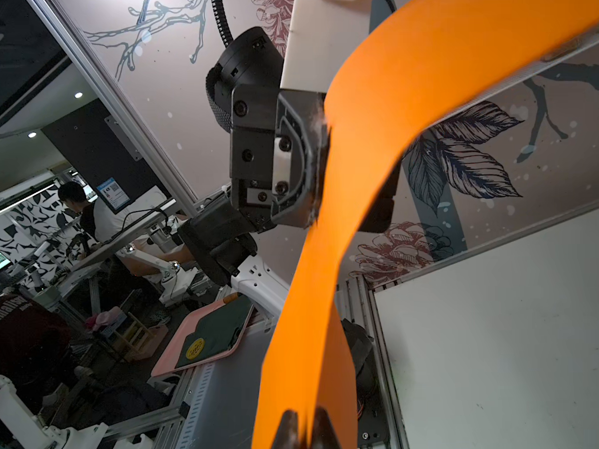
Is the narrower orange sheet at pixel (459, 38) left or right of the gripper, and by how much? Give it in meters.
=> Right 0.034m
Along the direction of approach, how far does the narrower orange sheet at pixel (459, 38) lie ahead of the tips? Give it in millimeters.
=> Approximately 15mm
